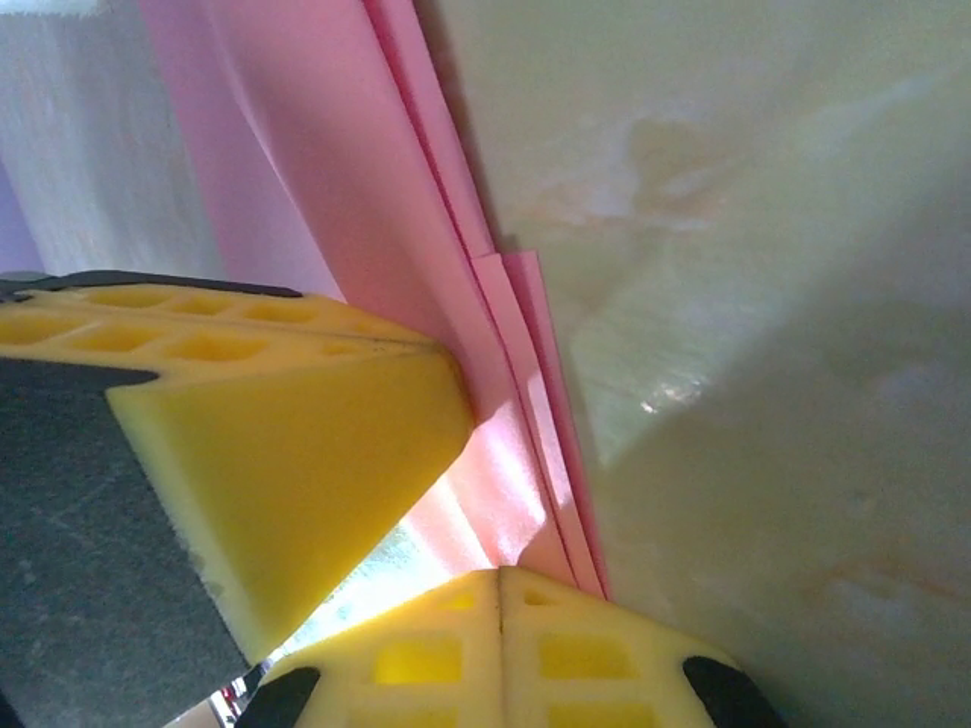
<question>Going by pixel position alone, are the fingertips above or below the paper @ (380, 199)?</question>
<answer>In the frame, the fingertips are below the paper @ (380, 199).</answer>
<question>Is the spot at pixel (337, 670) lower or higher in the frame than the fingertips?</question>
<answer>In the frame, the spot at pixel (337, 670) appears lower than the fingertips.</answer>
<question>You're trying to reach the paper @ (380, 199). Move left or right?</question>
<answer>Left, I think.</answer>
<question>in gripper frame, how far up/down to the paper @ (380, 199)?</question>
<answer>Move 2.3 inches up.</answer>
